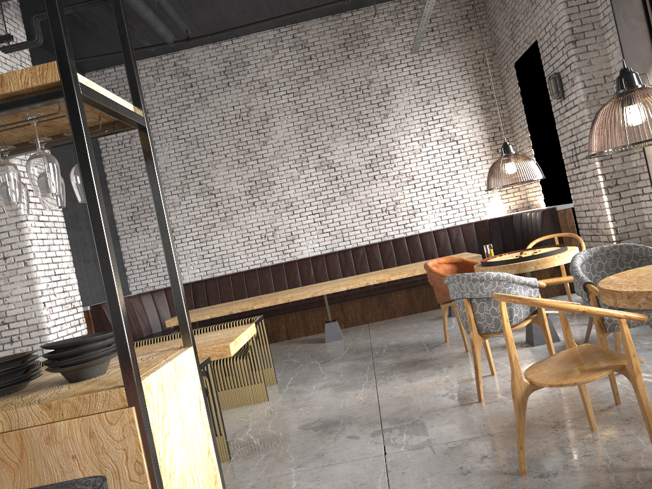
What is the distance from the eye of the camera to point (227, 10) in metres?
8.40

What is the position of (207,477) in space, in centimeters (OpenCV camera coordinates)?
(-44, 91, 210)

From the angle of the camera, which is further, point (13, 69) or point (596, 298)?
point (13, 69)

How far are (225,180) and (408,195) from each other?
10.1ft

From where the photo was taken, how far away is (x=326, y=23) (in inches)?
371

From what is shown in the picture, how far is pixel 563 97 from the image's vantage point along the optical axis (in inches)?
241

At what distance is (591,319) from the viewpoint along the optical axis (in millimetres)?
4651

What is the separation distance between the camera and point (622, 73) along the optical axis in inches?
112

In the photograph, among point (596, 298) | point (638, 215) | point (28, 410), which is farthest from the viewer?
point (638, 215)

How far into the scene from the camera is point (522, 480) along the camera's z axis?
274 centimetres

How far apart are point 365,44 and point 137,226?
16.1ft

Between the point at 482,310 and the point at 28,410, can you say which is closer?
the point at 28,410

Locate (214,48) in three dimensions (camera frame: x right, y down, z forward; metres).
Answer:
(-1.89, -3.12, 9.53)

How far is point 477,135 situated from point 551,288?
10.0ft

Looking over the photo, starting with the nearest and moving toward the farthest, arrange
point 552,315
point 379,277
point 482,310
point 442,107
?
point 482,310 < point 552,315 < point 379,277 < point 442,107

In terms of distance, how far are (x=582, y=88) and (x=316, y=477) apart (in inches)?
181

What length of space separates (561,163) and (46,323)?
7.24 meters

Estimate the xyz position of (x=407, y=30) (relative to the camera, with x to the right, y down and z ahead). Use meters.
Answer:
(1.34, -3.34, 9.34)

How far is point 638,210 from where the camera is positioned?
5.66 m

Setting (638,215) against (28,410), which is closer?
(28,410)

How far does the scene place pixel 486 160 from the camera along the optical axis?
9279 mm

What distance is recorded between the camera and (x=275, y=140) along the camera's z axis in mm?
9461

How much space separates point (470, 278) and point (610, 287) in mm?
1165
